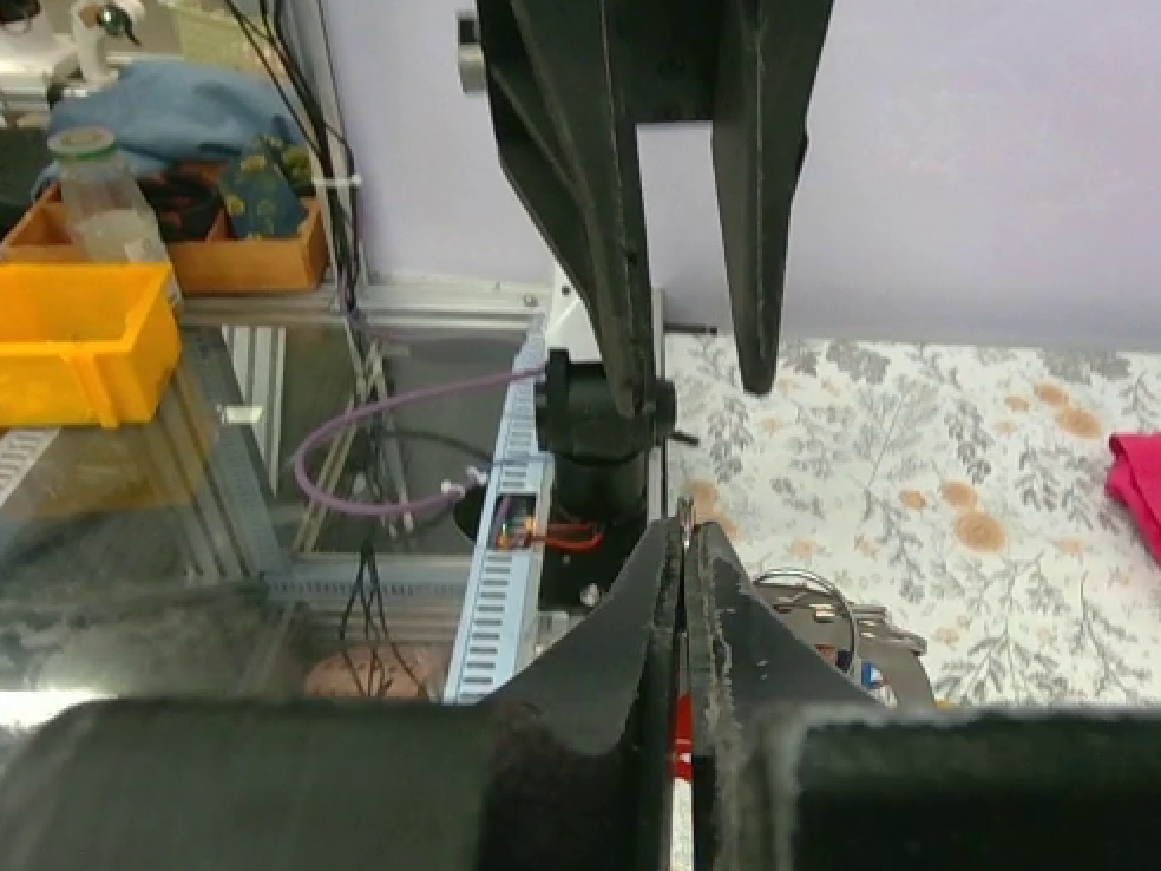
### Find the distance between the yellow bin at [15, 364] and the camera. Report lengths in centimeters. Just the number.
65.4

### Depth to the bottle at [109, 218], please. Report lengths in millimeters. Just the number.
739

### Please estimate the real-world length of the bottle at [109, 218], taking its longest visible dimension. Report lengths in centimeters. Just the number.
10.3

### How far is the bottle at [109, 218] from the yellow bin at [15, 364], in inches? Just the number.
5.9

